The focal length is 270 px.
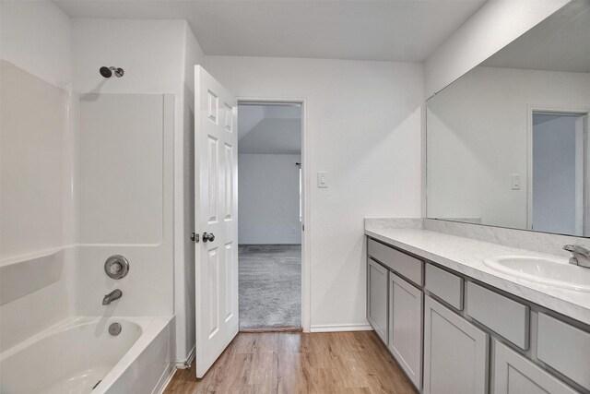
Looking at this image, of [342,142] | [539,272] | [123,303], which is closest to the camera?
[539,272]

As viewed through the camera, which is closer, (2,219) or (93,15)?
(2,219)

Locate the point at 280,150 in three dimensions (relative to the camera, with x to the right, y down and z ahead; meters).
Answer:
(-0.35, -1.14, 6.56)

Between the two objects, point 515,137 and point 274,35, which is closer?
point 515,137

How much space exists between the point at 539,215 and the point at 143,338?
2196mm

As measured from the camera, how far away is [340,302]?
89.5 inches

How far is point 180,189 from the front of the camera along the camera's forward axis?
5.85 feet

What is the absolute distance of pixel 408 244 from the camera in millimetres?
1480

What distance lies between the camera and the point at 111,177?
1757mm

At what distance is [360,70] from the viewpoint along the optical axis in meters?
2.28

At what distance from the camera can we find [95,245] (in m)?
1.75

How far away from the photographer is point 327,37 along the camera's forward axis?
1.94m

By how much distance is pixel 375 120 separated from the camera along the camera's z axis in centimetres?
229

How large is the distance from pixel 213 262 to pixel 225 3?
64.8 inches

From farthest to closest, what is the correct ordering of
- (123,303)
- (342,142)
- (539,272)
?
(342,142), (123,303), (539,272)

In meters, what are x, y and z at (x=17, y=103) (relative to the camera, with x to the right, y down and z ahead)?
(-1.44, -0.48, 1.38)

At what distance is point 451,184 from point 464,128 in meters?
0.40

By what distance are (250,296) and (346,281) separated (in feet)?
4.24

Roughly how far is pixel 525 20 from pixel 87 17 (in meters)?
2.59

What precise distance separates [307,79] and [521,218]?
5.79ft

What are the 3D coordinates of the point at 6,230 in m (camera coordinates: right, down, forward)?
(-1.44, 0.17, 1.33)

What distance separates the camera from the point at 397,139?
231cm

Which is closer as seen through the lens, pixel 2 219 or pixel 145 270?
pixel 2 219
